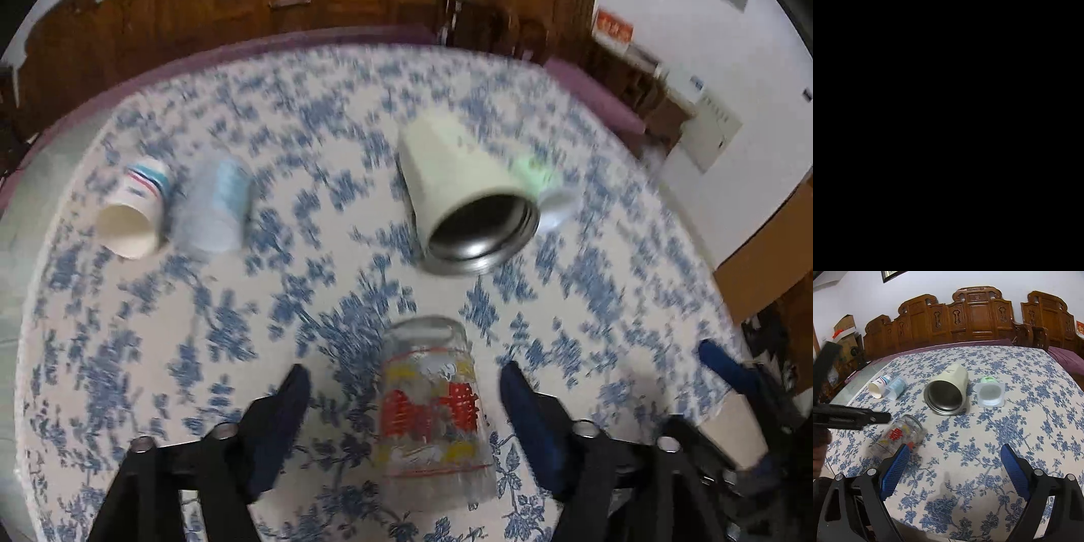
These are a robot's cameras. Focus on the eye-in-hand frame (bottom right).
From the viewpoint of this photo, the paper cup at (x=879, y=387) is 16.3 in away.
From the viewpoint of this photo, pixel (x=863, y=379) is 27.6 in away.
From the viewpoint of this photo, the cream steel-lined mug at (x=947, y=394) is 11.7 in away.
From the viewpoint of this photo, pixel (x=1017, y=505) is 4.9 in away.
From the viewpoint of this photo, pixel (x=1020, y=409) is 10.5 in away.
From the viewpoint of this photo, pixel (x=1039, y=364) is 16.6 in away.
